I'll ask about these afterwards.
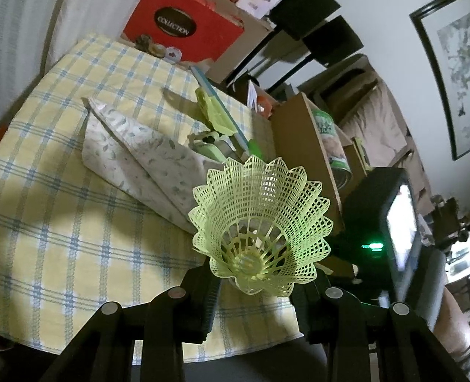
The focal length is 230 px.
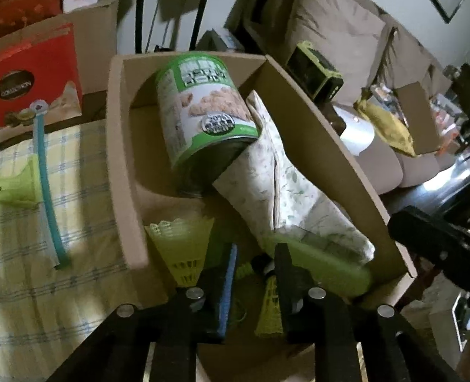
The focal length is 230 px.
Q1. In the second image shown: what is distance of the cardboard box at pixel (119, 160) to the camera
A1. about 15.3 centimetres

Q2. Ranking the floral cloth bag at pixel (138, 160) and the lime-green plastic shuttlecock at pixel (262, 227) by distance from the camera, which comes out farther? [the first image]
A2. the floral cloth bag

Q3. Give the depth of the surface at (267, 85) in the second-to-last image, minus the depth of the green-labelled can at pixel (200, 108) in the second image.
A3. 95.0 centimetres

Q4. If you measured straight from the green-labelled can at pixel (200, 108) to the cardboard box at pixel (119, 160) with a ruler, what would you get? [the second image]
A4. about 8.4 centimetres

